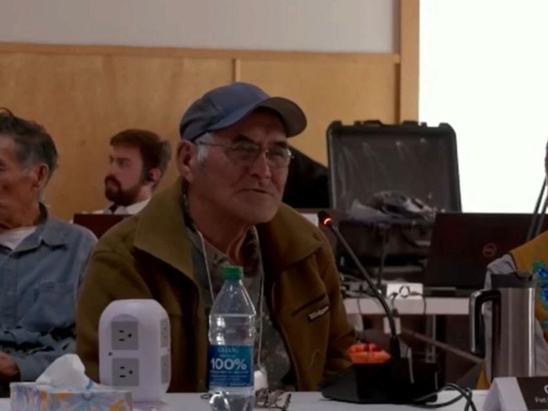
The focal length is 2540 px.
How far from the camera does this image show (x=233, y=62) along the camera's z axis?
529 inches

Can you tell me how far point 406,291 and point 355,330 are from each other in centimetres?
36

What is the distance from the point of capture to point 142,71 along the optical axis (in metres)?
13.3

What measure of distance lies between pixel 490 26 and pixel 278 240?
30.0ft

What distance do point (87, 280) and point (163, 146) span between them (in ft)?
21.0

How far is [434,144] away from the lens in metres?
10.9

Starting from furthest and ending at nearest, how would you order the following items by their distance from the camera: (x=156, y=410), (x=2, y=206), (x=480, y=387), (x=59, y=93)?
(x=59, y=93)
(x=2, y=206)
(x=480, y=387)
(x=156, y=410)

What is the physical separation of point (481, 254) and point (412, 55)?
6.36 m

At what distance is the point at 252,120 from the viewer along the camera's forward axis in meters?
4.76

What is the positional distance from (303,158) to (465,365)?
275 cm

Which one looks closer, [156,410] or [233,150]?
[156,410]

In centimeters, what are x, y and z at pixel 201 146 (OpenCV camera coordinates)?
(-14, -11, 484)

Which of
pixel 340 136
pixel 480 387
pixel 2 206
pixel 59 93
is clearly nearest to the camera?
pixel 480 387

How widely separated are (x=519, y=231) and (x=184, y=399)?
12.0 feet

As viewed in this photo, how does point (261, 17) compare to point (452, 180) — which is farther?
point (261, 17)

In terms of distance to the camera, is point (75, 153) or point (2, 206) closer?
point (2, 206)

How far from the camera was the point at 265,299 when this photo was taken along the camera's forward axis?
16.0 feet

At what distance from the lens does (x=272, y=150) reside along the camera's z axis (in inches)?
190

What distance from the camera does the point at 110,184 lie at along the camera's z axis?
426 inches

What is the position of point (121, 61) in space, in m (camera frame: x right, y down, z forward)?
(-0.79, -0.75, 13.22)

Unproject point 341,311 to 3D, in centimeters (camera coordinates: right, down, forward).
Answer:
(14, 21, 514)

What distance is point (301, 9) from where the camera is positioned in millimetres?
13589

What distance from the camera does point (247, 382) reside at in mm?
3603
